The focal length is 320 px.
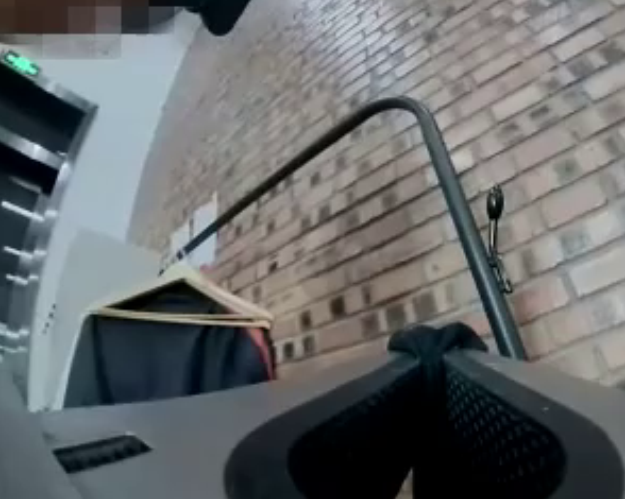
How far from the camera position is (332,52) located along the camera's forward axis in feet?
3.500

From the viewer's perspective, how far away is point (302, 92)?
3.688 ft

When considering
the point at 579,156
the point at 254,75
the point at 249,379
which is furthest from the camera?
the point at 254,75

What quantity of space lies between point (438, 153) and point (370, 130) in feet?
1.550

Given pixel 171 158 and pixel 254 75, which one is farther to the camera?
pixel 171 158

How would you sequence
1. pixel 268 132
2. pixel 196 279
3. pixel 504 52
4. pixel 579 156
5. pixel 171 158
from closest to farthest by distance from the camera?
pixel 579 156 < pixel 504 52 < pixel 196 279 < pixel 268 132 < pixel 171 158

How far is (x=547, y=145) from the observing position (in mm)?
447

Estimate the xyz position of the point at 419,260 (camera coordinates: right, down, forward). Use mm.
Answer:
(205, 26, 616)

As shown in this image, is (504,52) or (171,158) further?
(171,158)

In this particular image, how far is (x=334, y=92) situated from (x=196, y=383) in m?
0.890

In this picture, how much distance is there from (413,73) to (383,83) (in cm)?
10.1

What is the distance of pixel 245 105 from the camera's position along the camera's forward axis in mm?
1477

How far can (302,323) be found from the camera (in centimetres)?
83.6

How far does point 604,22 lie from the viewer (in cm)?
36.1

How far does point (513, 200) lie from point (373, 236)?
321mm

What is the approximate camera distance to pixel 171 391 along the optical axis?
0.756m

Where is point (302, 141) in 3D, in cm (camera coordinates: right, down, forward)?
(-4.2, -34.1, 102.6)

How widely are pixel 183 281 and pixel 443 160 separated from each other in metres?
0.753

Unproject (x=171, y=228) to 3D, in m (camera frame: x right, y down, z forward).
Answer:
(-0.725, -0.089, 1.734)

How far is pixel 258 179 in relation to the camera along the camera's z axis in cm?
116.9

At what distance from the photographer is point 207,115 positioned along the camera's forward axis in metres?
1.861

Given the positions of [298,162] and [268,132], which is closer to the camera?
[298,162]

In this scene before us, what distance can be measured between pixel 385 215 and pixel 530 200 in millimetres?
320
